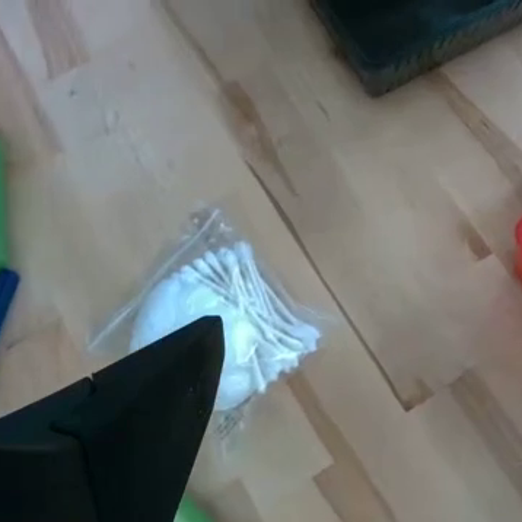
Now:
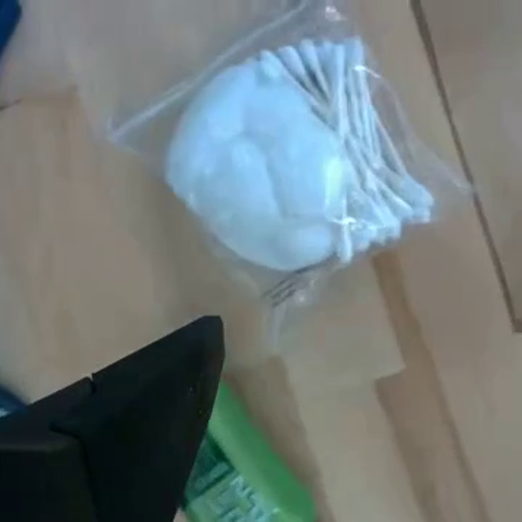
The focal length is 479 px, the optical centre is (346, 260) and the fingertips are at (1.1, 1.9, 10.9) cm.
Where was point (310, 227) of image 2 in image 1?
[233, 375]
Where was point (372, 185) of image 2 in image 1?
[270, 335]
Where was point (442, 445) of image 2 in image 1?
[377, 516]
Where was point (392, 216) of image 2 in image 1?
[290, 352]
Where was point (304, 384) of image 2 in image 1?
[260, 494]
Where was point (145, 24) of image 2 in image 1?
[102, 267]
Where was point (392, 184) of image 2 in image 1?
[285, 330]
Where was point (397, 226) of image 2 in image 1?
[295, 358]
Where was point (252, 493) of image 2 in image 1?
out of view
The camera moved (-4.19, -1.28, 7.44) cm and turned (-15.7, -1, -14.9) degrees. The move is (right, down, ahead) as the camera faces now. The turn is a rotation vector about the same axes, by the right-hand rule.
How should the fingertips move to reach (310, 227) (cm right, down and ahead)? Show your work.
In image 1: (233, 375)
Lens distortion: small
With the camera's turn undone = (233, 375) rotated by (15.7, 1, 14.9) degrees = (235, 212)
Parallax in x = 235 - 310 = -75 px
Pixels from centre = 235 - 346 = -111 px
Depth = (focal length × move right - pixels from centre × move ahead) / parallax = (479 × (-4.19) - (-111) × 7.44) / (-75) = (-2007.01 - (-825.84)) / (-75) = -1181.17 / (-75) = 15.7 cm
Right of the camera = (x - centre x) × depth / focal length = (310 - 346) × 15.7 / 479 = -1.2 cm
Down from the camera = (y - centre y) × depth / focal length = (227 - 260) × 15.7 / 479 = -1.1 cm
From the fingertips = (right, down, depth) - fingertips = (-1.2, -1.1, 15.7) - (1.1, 1.9, 10.9) = (-2.3, -3.0, 4.8) cm
Would the fingertips close on that exact spot? no
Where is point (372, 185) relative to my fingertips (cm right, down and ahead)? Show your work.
In image 1: (270, 335)
Lens distortion: small
With the camera's turn undone = (270, 335) rotated by (15.7, 1, 14.9) degrees = (279, 183)
Parallax in x = 279 - 372 = -93 px
Pixels from centre = 279 - 346 = -67 px
Depth = (focal length × move right - pixels from centre × move ahead) / parallax = (479 × (-4.19) - (-67) × 7.44) / (-93) = (-2007.01 - (-498.48)) / (-93) = -1508.53 / (-93) = 16.2 cm
Right of the camera = (x - centre x) × depth / focal length = (372 - 346) × 16.2 / 479 = 0.9 cm
Down from the camera = (y - centre y) × depth / focal length = (185 - 260) × 16.2 / 479 = -2.5 cm
From the fingertips = (right, down, depth) - fingertips = (0.9, -2.5, 16.2) - (1.1, 1.9, 10.9) = (-0.2, -4.4, 5.3) cm
Would the fingertips close on that exact spot? no
